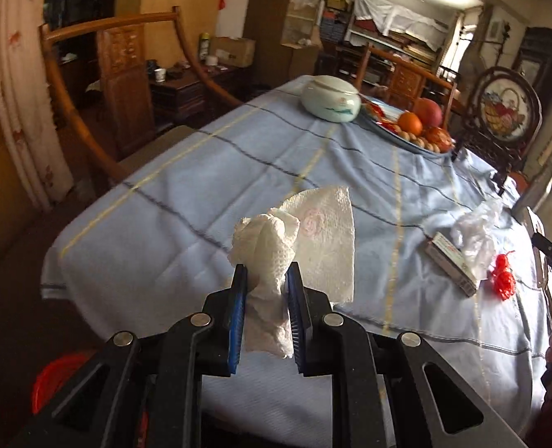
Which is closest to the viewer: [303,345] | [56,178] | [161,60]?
[303,345]

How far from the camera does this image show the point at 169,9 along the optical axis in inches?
51.26

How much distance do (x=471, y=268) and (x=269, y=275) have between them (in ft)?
1.07

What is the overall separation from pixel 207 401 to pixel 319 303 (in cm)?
13.5

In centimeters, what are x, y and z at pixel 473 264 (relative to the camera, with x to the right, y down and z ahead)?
(28.3, 6.3, 28.0)

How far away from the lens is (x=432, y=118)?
1.737ft

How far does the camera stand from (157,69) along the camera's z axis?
137.9cm

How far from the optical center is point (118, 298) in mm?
176

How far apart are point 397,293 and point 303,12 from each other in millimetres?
3020

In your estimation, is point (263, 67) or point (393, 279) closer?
point (393, 279)

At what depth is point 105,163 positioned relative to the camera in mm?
434

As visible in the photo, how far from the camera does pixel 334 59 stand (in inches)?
122.66

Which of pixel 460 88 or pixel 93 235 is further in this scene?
pixel 460 88

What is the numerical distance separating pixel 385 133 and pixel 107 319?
620 millimetres

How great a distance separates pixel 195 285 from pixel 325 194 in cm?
13.0

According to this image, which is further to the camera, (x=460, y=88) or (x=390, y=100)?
(x=460, y=88)

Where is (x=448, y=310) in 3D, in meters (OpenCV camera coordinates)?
(0.208, 0.108, 0.242)

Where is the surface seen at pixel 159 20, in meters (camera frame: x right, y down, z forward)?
(-0.383, -0.666, 0.567)

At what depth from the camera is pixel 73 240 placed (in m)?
0.19

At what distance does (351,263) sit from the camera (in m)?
0.16

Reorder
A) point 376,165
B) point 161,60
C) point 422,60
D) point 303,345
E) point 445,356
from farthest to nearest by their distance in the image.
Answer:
point 422,60, point 161,60, point 376,165, point 445,356, point 303,345

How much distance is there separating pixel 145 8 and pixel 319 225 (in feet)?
6.66

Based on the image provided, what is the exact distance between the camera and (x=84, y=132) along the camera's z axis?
0.42 meters
